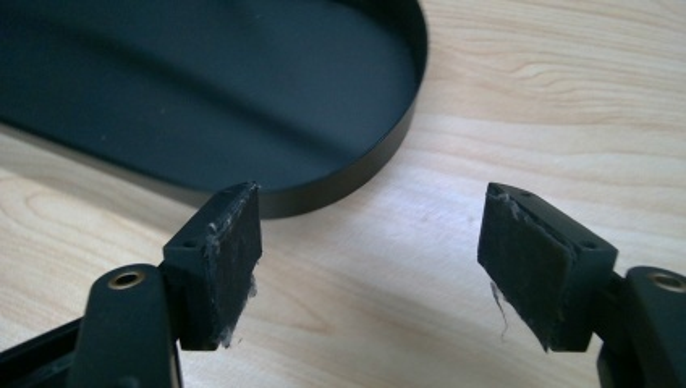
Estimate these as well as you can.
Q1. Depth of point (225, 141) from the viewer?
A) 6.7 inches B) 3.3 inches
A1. A

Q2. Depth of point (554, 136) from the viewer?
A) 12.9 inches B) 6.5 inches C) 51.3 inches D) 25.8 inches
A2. B

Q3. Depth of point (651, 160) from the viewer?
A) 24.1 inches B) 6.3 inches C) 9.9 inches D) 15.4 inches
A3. B

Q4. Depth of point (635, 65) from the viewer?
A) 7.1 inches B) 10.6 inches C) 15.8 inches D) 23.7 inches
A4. A

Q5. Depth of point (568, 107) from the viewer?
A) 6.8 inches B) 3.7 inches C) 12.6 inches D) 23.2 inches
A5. A

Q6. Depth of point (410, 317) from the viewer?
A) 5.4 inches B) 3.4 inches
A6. A

